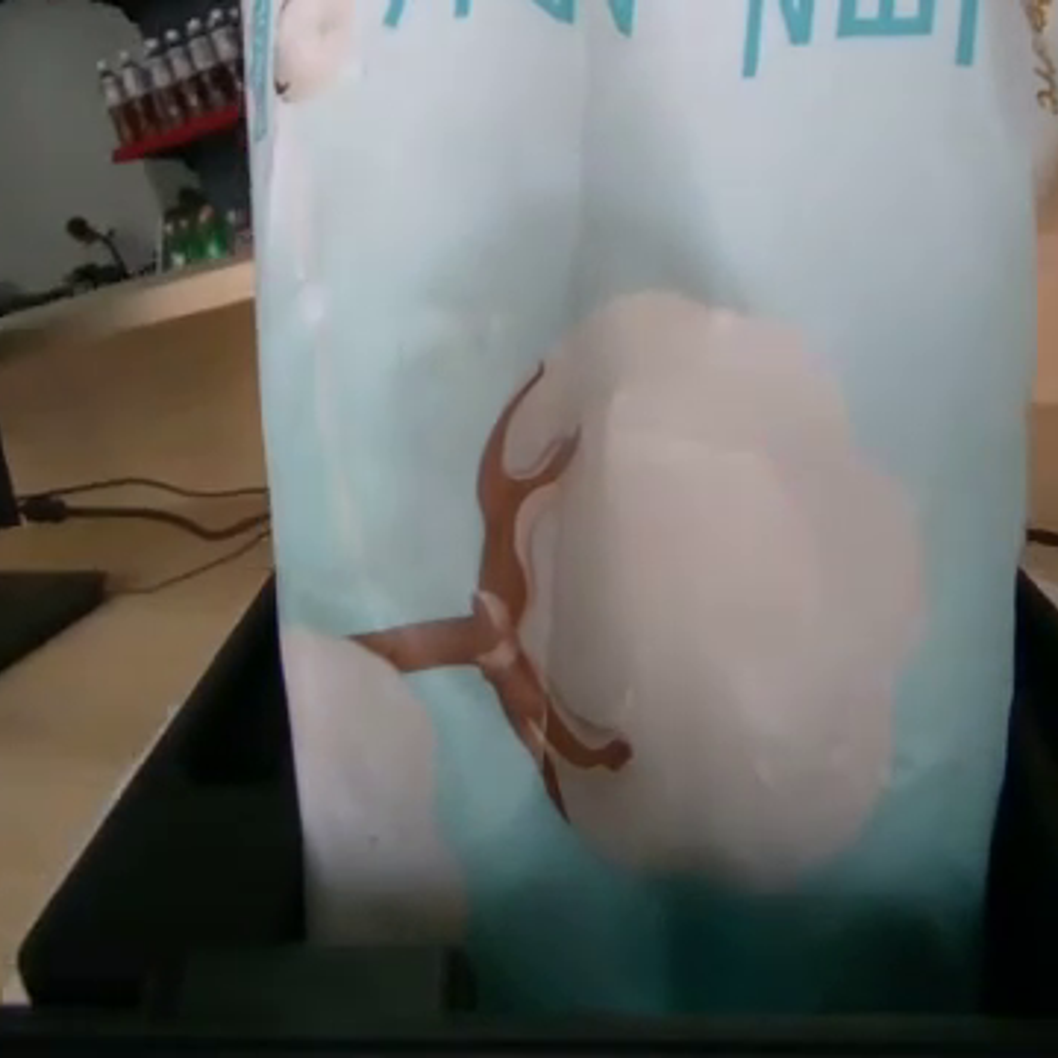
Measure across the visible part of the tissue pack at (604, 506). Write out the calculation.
Physical size ≈ 5.9 cm
Edge pixels: (274, 506), (1021, 506)
Apparent size = 1021 − 274 = 747 px
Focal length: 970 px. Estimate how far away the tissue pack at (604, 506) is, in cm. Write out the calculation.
Distance from the camera = focal length × physical size / apparent size = 970 × 5.9 / 747 = 7.7 cm
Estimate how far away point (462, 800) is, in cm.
7.6
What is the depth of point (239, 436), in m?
0.650
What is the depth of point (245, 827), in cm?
7.7
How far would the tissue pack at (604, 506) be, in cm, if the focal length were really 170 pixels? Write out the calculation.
Distance from the camera = focal length × physical size / apparent size = 170 × 5.9 / 747 = 1.3 cm
